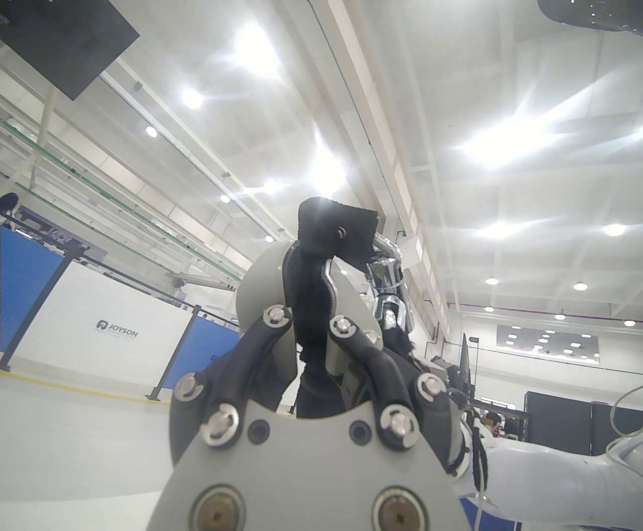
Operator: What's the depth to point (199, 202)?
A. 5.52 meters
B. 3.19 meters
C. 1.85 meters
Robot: A. 5.52 meters
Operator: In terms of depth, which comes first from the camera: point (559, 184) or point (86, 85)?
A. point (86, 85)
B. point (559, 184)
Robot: A. point (86, 85)
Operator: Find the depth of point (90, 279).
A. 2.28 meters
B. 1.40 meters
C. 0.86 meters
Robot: A. 2.28 meters
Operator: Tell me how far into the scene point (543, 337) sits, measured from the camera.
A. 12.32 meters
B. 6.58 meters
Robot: B. 6.58 meters
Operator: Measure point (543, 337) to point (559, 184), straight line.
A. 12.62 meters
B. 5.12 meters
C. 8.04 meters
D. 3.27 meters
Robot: B. 5.12 meters
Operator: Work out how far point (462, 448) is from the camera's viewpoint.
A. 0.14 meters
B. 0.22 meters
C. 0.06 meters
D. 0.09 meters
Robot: B. 0.22 meters
